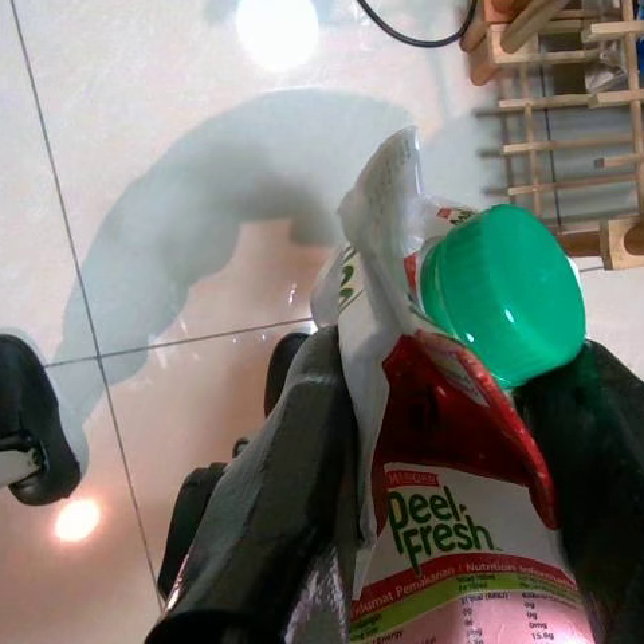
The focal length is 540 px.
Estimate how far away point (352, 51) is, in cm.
60.4
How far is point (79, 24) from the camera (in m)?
0.567
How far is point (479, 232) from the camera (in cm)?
7.3
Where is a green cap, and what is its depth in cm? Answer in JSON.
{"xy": [501, 287], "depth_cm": 7.0}
